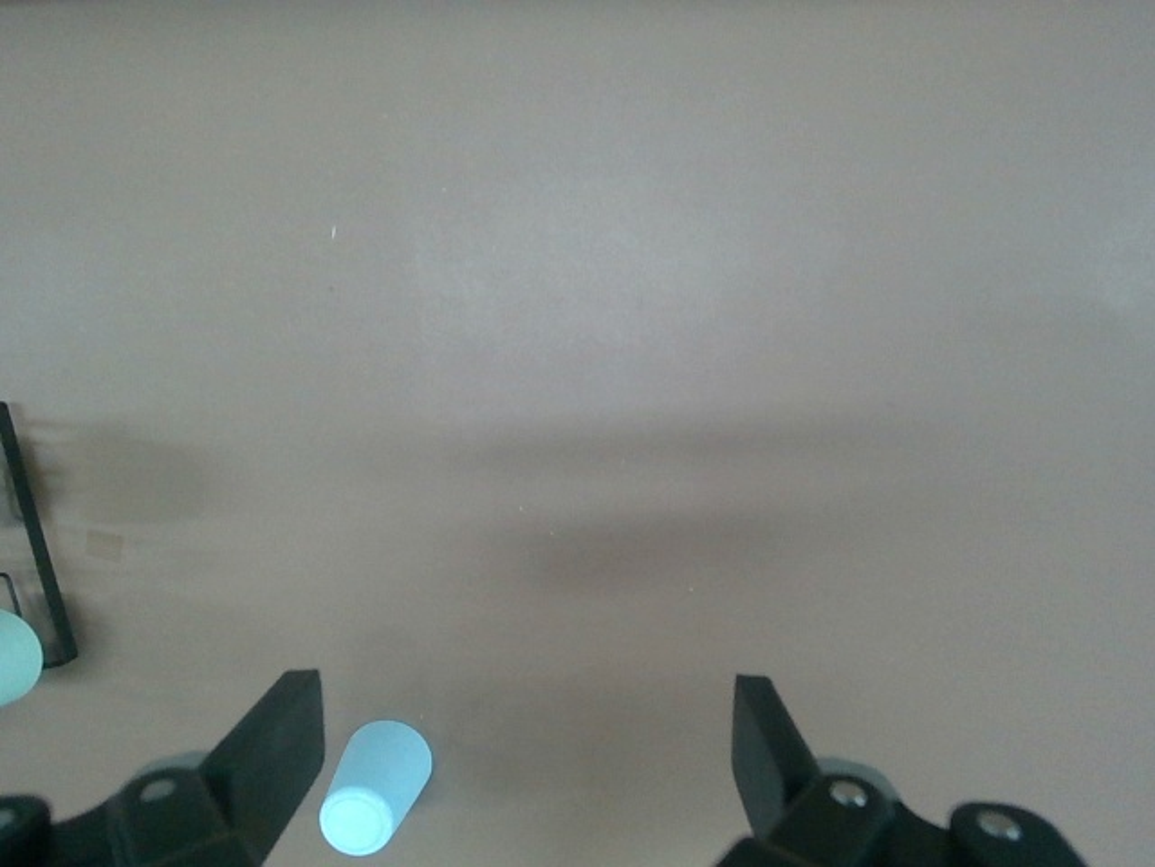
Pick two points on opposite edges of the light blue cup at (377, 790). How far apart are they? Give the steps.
Real size ≈ 6.4 cm
Opposite edges: (336, 770), (409, 806)
Apparent size = √((409 - 336)² + (806 - 770)²) = 81 px
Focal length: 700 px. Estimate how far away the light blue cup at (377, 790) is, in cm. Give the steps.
Depth = focal length × real size / apparent size = 700 × 6.4 / 81 = 55.3 cm
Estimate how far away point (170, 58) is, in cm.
52.9
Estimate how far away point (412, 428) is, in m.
0.563
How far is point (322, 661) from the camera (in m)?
0.592
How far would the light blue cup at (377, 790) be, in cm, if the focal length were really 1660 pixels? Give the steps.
Depth = focal length × real size / apparent size = 1660 × 6.4 / 81 = 131.2 cm
